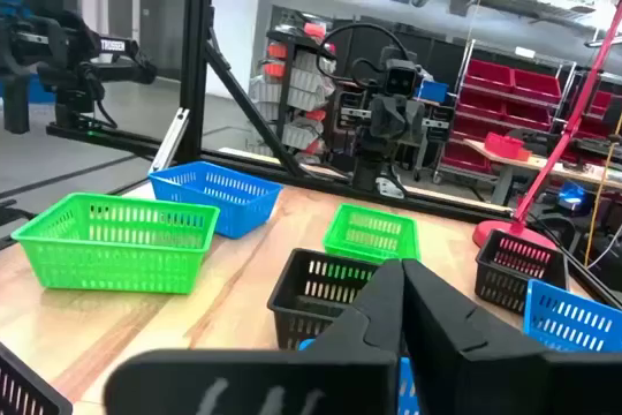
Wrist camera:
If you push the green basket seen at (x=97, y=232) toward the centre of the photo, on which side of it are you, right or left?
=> left
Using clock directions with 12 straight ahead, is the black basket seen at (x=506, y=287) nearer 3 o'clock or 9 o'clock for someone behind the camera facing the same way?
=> 3 o'clock
